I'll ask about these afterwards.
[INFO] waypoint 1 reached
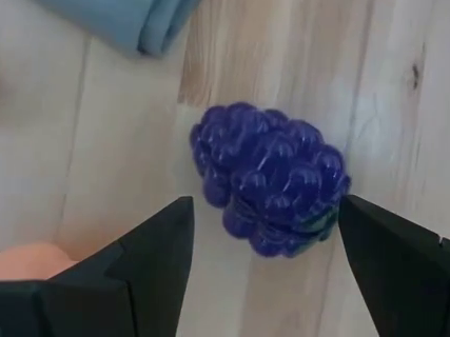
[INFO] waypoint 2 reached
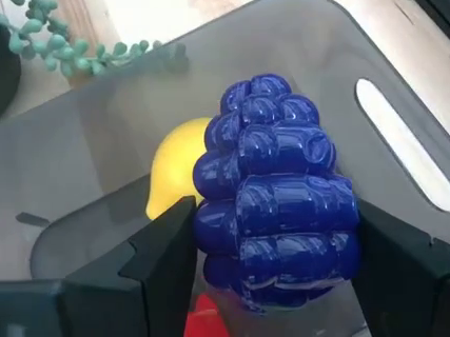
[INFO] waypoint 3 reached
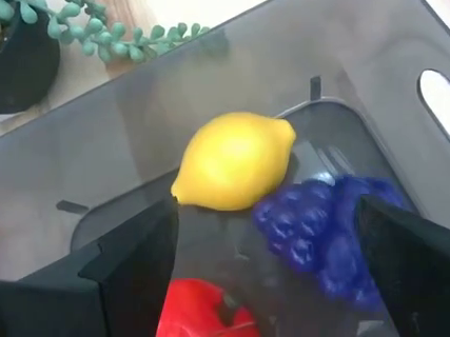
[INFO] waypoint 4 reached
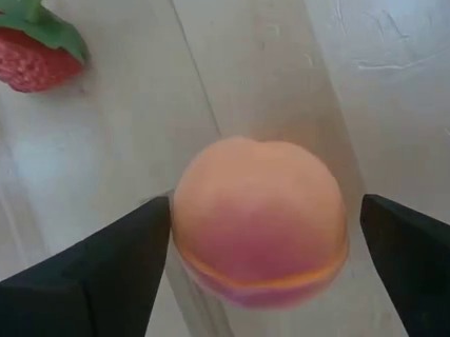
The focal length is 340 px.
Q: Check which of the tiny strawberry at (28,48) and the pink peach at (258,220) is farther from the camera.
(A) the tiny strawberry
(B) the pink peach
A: (A)
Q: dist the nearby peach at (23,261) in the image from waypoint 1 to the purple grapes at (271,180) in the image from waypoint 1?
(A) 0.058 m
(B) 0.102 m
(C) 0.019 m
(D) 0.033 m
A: (B)
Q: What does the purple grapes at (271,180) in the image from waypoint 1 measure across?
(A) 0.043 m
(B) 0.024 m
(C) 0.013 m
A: (A)
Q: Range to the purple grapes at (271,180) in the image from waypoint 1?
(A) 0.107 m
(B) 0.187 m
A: (A)
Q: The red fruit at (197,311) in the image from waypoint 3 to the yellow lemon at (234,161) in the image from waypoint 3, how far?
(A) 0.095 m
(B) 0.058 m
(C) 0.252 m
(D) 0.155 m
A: (B)
